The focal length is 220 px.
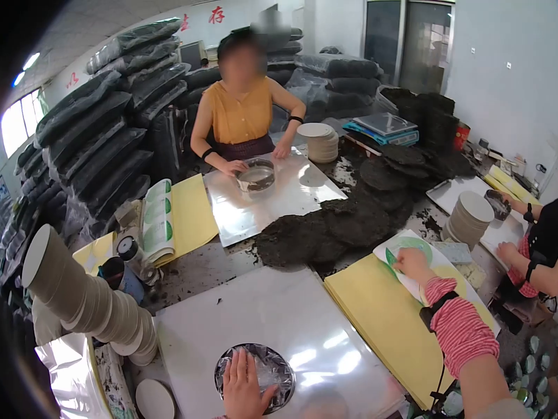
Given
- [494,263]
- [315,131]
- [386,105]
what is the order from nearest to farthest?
[494,263]
[315,131]
[386,105]

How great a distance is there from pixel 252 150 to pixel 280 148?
0.147 m

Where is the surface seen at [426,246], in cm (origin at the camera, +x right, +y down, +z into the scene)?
(45.8, 11.3, 55.2)

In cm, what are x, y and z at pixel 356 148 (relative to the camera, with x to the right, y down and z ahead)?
(40.7, -33.4, 107.3)

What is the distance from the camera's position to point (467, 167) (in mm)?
838

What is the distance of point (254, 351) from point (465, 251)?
2.265 ft

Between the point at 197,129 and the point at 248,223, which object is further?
the point at 197,129

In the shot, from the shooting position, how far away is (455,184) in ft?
2.797

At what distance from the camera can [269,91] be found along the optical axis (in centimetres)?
98.8

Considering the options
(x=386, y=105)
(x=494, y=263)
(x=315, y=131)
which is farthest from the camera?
(x=386, y=105)

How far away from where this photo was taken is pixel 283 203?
837mm

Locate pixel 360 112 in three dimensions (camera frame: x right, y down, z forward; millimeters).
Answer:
(906, -1136, 2182)

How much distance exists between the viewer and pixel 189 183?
3.293 ft

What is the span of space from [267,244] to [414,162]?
2.118ft

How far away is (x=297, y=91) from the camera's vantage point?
1.787 meters

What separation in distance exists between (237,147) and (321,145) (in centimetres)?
42.5

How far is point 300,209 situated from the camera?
786 mm

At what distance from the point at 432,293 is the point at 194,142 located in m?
1.135

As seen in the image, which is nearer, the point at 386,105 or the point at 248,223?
the point at 248,223

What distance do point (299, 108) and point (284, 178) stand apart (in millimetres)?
422

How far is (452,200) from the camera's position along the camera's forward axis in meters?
0.740

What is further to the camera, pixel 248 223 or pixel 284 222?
pixel 248 223

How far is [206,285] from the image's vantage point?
24.35 inches
